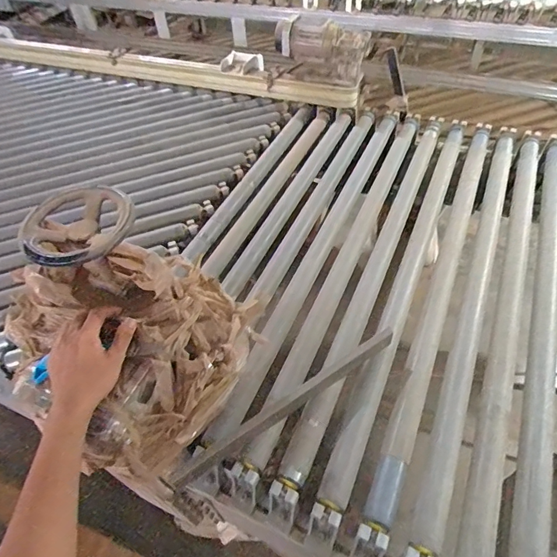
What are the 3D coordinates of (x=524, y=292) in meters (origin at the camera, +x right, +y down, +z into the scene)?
(0.589, 0.033, 0.990)

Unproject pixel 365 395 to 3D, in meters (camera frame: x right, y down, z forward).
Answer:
(0.175, 0.236, 0.831)

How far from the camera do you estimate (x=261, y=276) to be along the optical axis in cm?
105.8

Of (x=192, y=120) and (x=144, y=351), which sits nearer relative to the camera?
(x=144, y=351)

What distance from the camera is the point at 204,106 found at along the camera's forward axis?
1.690 metres

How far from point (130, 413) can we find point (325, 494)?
15.05 inches

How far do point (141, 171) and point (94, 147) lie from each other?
0.330 meters

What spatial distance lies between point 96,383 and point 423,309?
724 millimetres

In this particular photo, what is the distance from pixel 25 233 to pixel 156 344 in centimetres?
23.6

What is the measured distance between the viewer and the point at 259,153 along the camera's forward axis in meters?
1.453

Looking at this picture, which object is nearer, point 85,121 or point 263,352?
point 263,352

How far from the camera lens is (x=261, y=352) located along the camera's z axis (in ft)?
2.910

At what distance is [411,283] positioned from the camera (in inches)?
40.08

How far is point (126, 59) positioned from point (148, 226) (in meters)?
0.957

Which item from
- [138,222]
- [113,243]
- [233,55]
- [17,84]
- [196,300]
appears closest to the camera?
[113,243]

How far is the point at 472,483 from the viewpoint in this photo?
0.726 metres

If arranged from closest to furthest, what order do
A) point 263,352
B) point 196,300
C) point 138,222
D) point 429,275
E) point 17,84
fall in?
point 196,300
point 263,352
point 429,275
point 138,222
point 17,84

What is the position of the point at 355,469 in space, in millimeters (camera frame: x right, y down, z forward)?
(142, 350, 757)

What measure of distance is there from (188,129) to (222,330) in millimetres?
1117

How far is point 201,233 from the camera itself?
1.188 m

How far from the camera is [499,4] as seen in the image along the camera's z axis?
7.065 feet

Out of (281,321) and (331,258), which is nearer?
(281,321)

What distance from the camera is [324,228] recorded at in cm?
117.7
